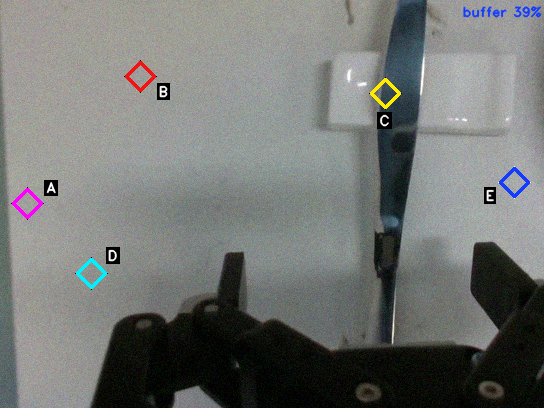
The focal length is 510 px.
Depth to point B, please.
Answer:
255 millimetres
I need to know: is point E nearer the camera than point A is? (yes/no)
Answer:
yes
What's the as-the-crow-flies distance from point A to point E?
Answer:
234 millimetres
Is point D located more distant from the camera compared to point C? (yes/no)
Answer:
yes
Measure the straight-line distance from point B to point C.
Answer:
120 millimetres
